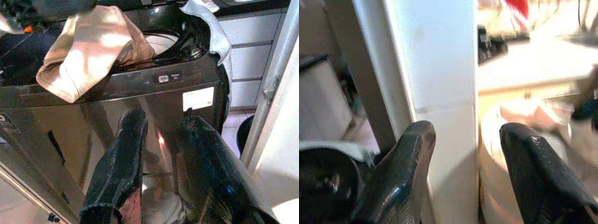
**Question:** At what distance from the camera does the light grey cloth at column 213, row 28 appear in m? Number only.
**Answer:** 0.35

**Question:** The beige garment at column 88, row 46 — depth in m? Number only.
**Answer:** 0.31

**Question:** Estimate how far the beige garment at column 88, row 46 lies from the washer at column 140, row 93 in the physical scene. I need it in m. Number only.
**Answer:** 0.13

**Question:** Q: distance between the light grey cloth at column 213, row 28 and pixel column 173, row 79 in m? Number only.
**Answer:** 0.12

